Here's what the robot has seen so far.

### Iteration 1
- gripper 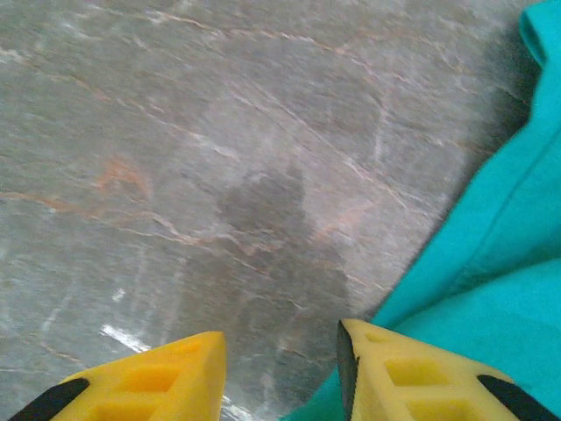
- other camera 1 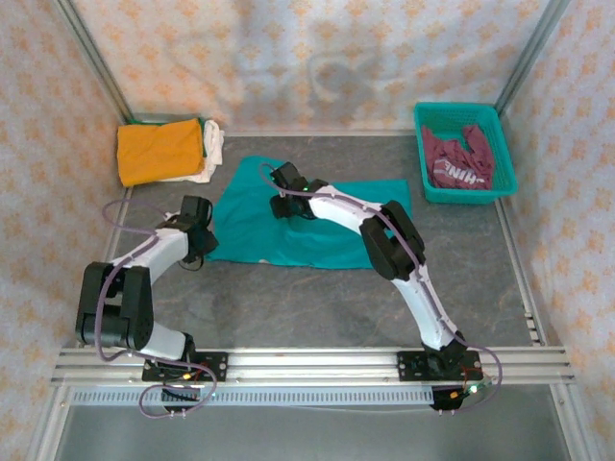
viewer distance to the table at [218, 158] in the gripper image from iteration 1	0.117 m.
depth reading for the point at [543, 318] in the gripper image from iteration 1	0.108 m.

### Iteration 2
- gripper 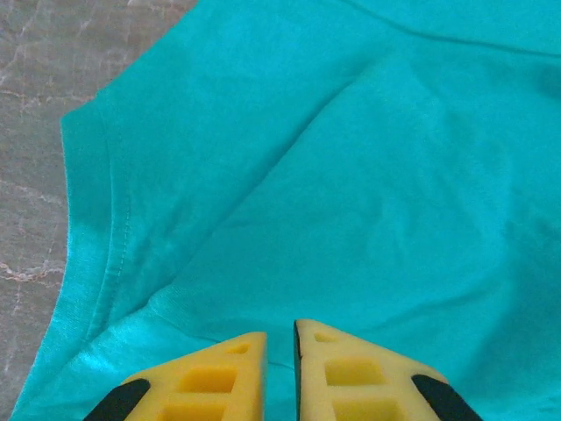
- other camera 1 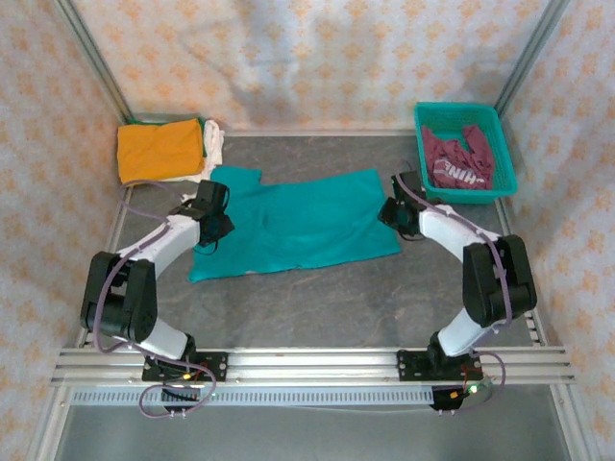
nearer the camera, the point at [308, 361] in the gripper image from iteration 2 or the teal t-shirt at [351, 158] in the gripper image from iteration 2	The point at [308, 361] in the gripper image from iteration 2.
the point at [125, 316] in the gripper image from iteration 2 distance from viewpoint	0.140 m.
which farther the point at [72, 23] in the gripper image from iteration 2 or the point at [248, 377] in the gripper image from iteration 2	The point at [72, 23] in the gripper image from iteration 2.
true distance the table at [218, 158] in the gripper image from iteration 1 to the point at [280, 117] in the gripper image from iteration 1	0.025 m.
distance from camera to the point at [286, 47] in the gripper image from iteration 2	0.147 m.
